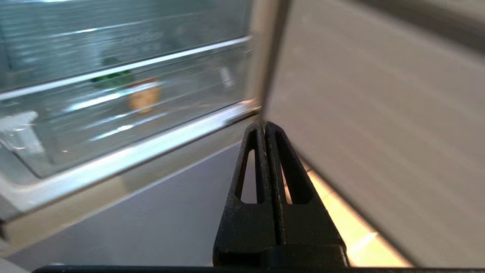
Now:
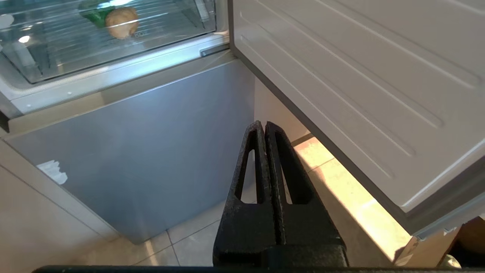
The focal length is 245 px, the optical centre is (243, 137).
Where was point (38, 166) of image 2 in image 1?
out of view
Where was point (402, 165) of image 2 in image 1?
out of view
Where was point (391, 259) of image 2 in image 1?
out of view
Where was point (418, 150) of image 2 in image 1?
out of view
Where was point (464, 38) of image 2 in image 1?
out of view
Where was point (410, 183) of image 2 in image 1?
out of view
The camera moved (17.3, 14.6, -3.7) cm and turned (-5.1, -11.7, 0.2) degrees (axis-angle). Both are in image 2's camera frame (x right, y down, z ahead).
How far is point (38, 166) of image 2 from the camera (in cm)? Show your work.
Match in image 1: out of view, so can't triangulate
Depth by eye ≈ 57.1 cm
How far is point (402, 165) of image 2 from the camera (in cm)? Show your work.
Match in image 1: out of view, so can't triangulate
Depth by eye ≈ 30.8 cm
